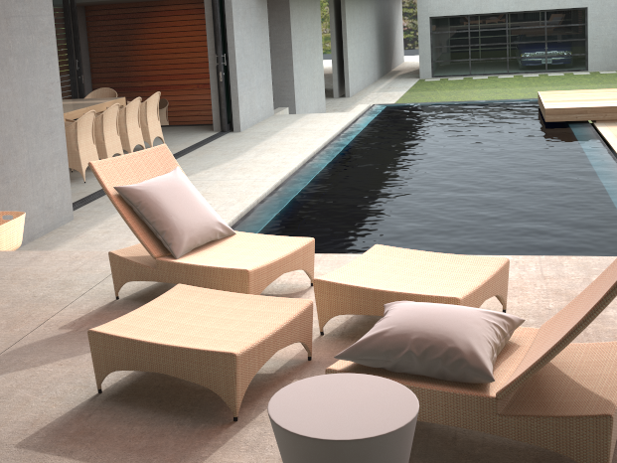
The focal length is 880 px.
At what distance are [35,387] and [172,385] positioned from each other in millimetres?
638

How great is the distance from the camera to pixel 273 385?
395cm

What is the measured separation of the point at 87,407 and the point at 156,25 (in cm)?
1619

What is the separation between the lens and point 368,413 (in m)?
2.77

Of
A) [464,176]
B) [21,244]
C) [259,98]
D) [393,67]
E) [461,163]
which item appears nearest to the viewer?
[21,244]

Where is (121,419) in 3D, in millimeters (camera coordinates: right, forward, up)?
(-776, 3694, -777)

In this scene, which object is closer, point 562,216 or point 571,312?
point 571,312

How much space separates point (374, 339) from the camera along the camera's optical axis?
333cm

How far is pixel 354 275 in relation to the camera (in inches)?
178

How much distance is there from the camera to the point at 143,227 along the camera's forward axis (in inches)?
200

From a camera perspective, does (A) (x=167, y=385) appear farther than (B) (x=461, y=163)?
No

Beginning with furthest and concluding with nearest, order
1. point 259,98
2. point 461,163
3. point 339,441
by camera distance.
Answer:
1. point 259,98
2. point 461,163
3. point 339,441

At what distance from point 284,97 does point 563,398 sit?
619 inches

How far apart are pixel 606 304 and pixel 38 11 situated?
21.6ft

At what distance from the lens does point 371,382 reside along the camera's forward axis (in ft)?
9.81

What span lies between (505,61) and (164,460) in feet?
93.2

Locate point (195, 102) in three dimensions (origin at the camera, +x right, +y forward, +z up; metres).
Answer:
(-2.51, 19.21, 2.85)

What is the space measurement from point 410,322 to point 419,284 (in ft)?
3.28

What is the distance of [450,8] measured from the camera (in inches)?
1171

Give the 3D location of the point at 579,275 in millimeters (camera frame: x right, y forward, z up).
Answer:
(1571, 5248, -249)

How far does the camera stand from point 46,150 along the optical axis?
8.17m

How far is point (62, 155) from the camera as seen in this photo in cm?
847

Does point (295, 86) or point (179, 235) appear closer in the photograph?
point (179, 235)
